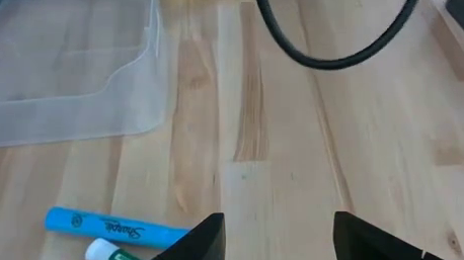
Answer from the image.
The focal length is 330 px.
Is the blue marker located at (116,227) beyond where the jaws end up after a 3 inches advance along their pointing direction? yes
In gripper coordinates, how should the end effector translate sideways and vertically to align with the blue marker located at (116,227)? left 0.111 metres, down 0.063 metres
